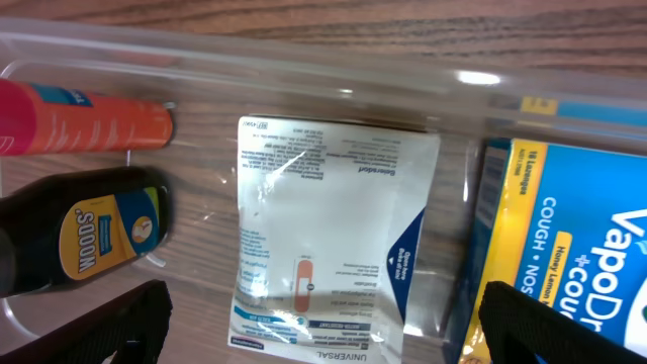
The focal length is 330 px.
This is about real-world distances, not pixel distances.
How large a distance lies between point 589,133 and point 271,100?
156 millimetres

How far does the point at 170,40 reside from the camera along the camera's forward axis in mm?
185

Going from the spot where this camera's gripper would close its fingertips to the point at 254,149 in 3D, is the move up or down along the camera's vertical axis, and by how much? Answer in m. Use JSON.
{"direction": "up", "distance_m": 0.048}

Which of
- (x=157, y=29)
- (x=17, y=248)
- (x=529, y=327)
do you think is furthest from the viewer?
(x=157, y=29)

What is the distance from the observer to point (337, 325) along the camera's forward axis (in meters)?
0.143

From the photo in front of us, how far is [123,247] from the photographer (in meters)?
0.163

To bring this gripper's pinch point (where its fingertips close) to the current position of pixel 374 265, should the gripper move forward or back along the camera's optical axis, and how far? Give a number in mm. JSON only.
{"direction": "forward", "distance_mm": 42}

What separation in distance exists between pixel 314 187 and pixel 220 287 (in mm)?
109

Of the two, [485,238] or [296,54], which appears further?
[296,54]

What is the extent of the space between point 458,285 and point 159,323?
141 millimetres

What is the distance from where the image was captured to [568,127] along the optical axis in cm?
15.2

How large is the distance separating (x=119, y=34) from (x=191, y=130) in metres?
0.071

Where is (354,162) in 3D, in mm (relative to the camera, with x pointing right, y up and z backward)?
(13, 7, -129)

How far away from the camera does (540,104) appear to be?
153mm

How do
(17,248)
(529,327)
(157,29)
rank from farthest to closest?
(157,29) → (17,248) → (529,327)

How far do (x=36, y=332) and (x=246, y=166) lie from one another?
0.231 metres

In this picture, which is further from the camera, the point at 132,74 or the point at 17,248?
the point at 132,74

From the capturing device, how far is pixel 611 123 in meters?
0.149

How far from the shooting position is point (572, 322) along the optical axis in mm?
67

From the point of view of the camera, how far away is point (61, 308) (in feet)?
0.748

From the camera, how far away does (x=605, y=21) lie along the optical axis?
0.144 meters

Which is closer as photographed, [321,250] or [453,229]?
[321,250]

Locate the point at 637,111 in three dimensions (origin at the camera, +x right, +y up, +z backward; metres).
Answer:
(0.143, 0.031, -0.147)

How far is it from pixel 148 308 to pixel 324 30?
0.146 m

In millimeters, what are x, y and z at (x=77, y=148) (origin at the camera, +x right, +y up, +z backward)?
(-103, 14, -138)

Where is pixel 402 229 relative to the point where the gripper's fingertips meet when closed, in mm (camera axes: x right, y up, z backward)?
(33, 15, -38)

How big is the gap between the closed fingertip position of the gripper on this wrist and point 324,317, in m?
0.054
